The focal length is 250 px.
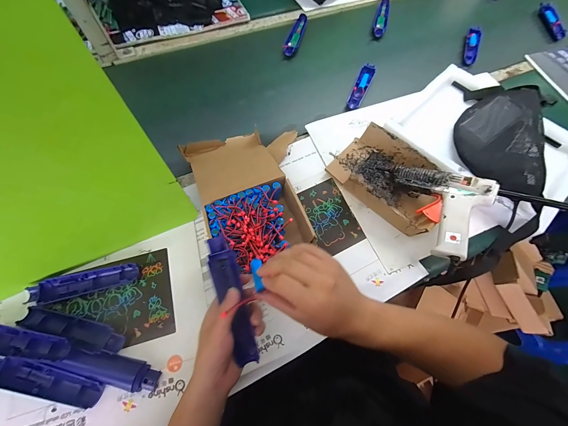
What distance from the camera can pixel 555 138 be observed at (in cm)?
53.8

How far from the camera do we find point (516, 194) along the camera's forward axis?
45.6 cm

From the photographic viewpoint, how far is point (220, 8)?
0.696 metres

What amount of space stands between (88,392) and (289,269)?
1.119ft

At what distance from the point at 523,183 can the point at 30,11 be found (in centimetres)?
69.4

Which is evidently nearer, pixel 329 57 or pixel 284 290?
pixel 284 290

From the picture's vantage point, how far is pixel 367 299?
28.0cm

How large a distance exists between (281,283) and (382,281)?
0.849 ft

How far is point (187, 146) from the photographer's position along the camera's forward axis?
499 millimetres

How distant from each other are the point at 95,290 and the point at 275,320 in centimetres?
29.6

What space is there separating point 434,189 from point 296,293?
1.169 feet

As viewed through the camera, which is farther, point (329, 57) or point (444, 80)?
point (329, 57)

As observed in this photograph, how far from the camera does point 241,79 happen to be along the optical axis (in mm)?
618

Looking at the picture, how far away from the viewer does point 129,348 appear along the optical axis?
37.1cm

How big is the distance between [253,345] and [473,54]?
906 mm

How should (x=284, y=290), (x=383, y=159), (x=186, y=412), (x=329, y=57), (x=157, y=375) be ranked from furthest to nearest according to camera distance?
(x=329, y=57) > (x=383, y=159) > (x=157, y=375) > (x=186, y=412) > (x=284, y=290)

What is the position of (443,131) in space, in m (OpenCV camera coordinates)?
(0.355, -0.181, 0.549)

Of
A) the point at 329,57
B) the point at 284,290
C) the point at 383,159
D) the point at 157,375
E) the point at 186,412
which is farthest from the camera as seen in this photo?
the point at 329,57

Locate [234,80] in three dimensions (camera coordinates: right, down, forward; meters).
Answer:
(-0.122, -0.329, 0.612)

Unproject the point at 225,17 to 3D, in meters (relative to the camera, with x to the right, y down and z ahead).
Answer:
(-0.164, -0.550, 0.691)

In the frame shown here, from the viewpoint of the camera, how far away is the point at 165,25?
25.89 inches

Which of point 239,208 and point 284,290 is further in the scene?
point 239,208

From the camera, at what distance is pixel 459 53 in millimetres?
692
